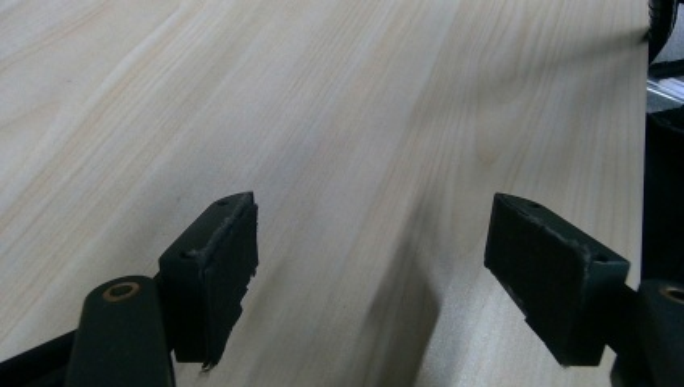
> Is the distance from the camera to the point at (368, 42) smaller than the distance from the camera to the point at (263, 297)? (yes/no)
no
> From where the camera stands, is the point at (145, 79) or the point at (55, 274) closer? Answer in a sentence.
Looking at the point at (145, 79) and the point at (55, 274), the camera sits closer to the point at (55, 274).
> Which is nearer in depth, the point at (533, 347) or the point at (538, 74)? Answer in a sentence.
When the point at (533, 347) and the point at (538, 74) are compared by distance to the camera, the closer is the point at (533, 347).
> What's the distance to the point at (629, 242) from the camera position? Answer in a sentence.
The camera sees the point at (629, 242) at a depth of 14.1 cm.
